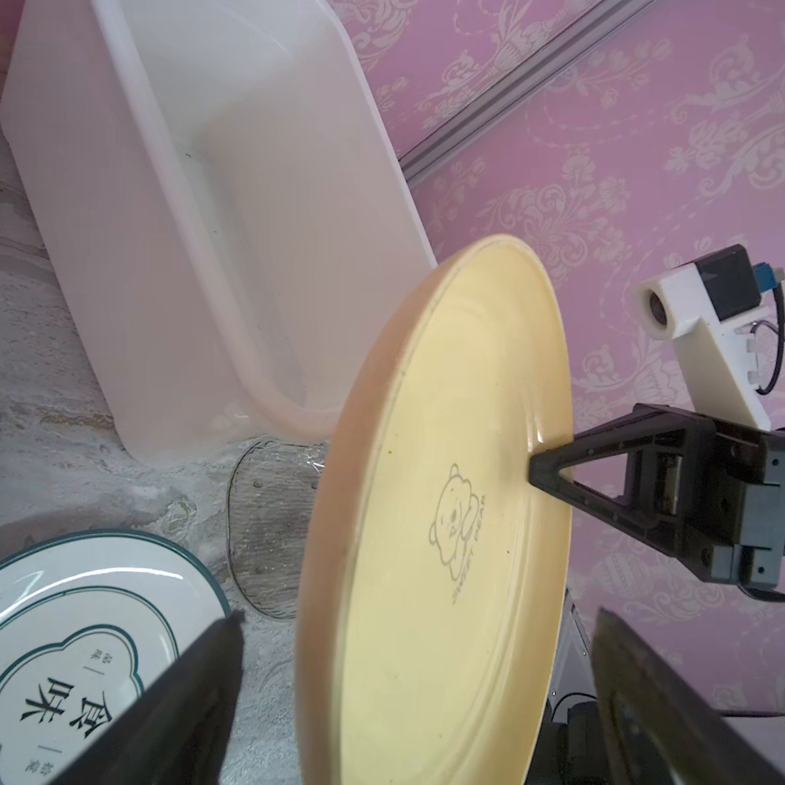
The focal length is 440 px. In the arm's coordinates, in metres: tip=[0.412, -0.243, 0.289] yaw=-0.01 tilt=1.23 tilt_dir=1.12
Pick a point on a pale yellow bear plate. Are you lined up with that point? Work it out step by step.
Pale yellow bear plate: pixel (433, 579)
Spot straight below the gripper: (24, 667)
Error right in the image ~ 0.058 m
Error up in the image ~ 0.023 m
Image right, in the arm's axes = (cos(yaw), sin(yaw)) = (cos(-0.01), sin(-0.01)) = (1.000, -0.010)
Image up, in the arm's axes = (-sin(yaw), cos(yaw)) = (0.010, 1.000)
Move = error right * image right + error up * image up = 0.058 * (1.000, -0.010) + 0.023 * (0.010, 1.000) = (0.058, 0.022) m
Target = tip + move = (0.412, -0.243) + (0.058, 0.022) = (0.470, -0.221) m
Length of the move = sqrt(0.058**2 + 0.022**2) = 0.062 m
Lined up (within 0.02 m)? 0.062 >= 0.02, so no
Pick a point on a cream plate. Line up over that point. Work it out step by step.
Cream plate: pixel (32, 658)
Spot straight below the gripper: (24, 667)
Error right in the image ~ 0.002 m
Error up in the image ~ 0.005 m
Image right, in the arm's axes = (cos(yaw), sin(yaw)) = (cos(-0.01), sin(-0.01)) = (1.000, -0.010)
Image up, in the arm's axes = (-sin(yaw), cos(yaw)) = (0.010, 1.000)
Move = error right * image right + error up * image up = 0.002 * (1.000, -0.010) + 0.005 * (0.010, 1.000) = (0.002, 0.005) m
Target = tip + move = (0.412, -0.243) + (0.002, 0.005) = (0.414, -0.238) m
Length of the move = sqrt(0.002**2 + 0.005**2) = 0.005 m
Lined up before moving (within 0.02 m)? 0.005 < 0.02, so yes
